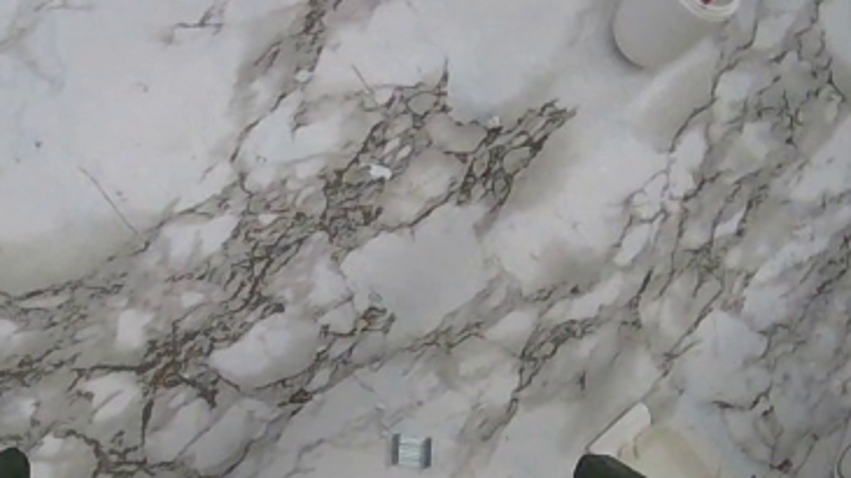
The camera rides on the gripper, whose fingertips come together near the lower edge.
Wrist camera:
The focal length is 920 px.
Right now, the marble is 21.8cm from the gripper tips.
